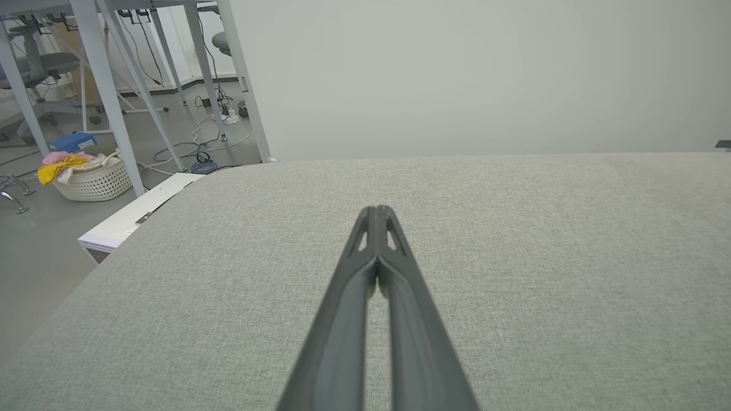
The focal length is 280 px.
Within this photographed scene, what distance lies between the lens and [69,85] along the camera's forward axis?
221.9 centimetres

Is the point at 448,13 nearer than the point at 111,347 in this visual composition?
No

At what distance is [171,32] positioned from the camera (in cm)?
236.1

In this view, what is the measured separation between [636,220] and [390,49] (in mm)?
511

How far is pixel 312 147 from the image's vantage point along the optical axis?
0.746m

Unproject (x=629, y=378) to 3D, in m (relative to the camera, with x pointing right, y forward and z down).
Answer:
(0.181, 0.178, 0.125)

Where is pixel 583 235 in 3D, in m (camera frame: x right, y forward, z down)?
(0.226, 0.281, 0.040)

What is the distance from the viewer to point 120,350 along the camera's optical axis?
222 millimetres

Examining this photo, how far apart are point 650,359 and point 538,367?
8.2cm

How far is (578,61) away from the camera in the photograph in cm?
56.0

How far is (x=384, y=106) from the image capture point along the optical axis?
25.95 inches

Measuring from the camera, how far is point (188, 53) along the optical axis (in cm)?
253.9

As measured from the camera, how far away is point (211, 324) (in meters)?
0.235

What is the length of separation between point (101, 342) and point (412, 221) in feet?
1.023

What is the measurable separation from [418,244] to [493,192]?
13.9cm

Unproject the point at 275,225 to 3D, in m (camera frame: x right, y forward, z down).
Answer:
(-0.107, 0.332, 0.034)

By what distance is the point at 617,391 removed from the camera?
6.82 inches

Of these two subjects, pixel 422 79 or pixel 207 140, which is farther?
pixel 207 140

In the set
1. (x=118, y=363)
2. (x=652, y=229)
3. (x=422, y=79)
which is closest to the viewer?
(x=118, y=363)

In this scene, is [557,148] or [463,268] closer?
[463,268]

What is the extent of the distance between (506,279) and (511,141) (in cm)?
53.2

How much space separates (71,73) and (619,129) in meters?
3.496

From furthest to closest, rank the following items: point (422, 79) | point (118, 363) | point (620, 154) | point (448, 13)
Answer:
point (422, 79)
point (448, 13)
point (620, 154)
point (118, 363)
